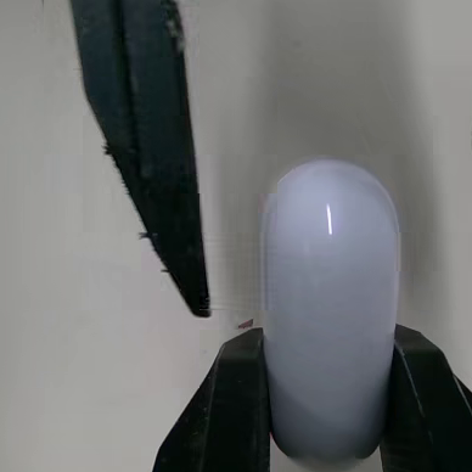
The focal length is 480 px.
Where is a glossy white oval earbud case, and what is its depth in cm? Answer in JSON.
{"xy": [330, 229], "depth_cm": 7.0}
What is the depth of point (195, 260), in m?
0.081
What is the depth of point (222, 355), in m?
0.079
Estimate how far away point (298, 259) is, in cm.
7.1
